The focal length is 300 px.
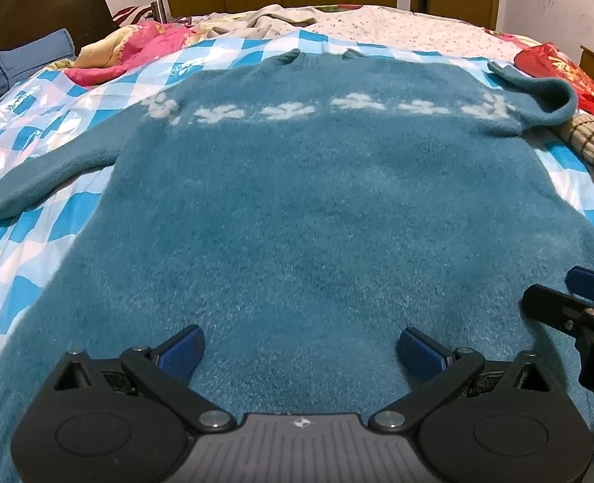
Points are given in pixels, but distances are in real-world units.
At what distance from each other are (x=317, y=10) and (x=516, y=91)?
64.0cm

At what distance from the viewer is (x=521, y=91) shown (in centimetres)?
33.2

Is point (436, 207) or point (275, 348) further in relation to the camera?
point (436, 207)

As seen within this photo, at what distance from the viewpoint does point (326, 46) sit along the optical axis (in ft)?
1.440

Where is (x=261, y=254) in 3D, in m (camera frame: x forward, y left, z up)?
(0.169, 0.021, -0.007)

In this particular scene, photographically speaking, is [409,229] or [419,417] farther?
[409,229]

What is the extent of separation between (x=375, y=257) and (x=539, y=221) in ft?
0.471

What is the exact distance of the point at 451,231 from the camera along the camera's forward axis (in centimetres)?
17.3

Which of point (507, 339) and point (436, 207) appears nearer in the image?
point (507, 339)

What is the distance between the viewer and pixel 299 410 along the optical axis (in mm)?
114

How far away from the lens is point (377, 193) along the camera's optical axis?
0.647 feet

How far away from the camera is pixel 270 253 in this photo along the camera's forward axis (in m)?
0.170

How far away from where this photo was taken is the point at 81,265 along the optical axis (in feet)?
0.518

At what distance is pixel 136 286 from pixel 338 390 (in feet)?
0.412

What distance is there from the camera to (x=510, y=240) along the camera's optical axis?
16.1 centimetres

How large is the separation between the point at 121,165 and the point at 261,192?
13.4cm

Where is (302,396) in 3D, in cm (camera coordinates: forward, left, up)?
(11.7, -0.2, -6.7)

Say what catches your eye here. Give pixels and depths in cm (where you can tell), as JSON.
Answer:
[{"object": "blue-and-white checked sheet", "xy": [31, 239]}, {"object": "fuzzy teal sweater", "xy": [307, 207], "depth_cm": 19.1}]
